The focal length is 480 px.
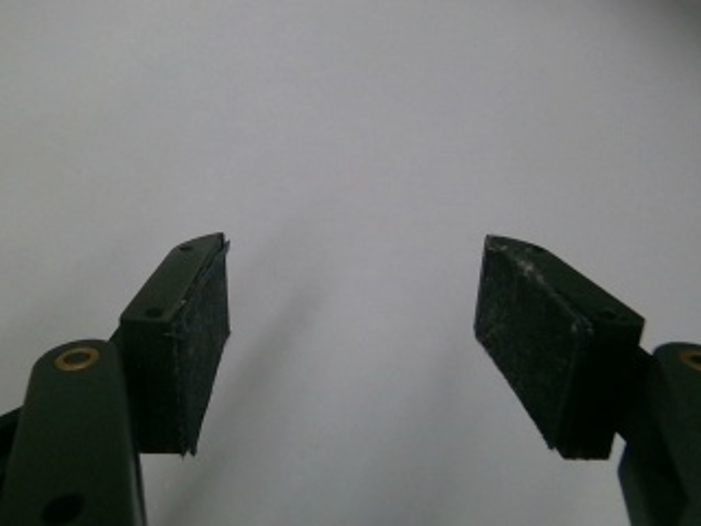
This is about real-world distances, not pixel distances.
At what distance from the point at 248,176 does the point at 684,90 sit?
0.810 ft

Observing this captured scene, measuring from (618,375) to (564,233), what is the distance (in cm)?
14.6

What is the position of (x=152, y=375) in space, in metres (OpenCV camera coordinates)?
(-0.030, 0.017, 0.070)

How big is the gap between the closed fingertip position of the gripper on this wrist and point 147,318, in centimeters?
5.3

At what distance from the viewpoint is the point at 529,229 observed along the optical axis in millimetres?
205

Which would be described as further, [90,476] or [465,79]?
[465,79]

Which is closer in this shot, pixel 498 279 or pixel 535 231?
pixel 498 279

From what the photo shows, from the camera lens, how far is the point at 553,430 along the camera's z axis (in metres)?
0.081

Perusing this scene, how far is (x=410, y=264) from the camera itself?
18.2cm

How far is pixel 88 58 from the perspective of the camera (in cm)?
17.6

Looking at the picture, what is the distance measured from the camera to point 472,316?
181mm

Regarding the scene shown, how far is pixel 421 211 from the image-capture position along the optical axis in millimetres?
193

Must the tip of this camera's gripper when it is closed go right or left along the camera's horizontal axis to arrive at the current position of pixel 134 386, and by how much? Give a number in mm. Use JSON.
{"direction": "left", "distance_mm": 33}

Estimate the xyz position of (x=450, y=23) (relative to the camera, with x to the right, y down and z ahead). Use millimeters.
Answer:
(49, -120, 243)

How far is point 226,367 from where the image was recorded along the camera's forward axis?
0.147m

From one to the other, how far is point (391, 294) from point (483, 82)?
0.124 m

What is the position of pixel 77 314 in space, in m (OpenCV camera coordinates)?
(-0.084, 0.016, 0.140)

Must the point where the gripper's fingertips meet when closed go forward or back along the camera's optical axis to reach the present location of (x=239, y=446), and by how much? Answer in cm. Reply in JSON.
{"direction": "forward", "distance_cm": 2.7}

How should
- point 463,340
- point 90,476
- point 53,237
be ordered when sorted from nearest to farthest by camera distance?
point 90,476 < point 53,237 < point 463,340

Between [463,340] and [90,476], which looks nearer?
[90,476]

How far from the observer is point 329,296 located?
0.547 feet

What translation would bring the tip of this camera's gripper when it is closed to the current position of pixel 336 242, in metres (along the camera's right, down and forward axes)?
(-0.005, -0.010, 0.064)

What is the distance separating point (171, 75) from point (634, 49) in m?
0.249

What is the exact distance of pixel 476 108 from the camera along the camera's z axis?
0.225 m

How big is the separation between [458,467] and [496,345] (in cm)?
7.4

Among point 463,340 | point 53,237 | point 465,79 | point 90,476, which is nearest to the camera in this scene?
point 90,476
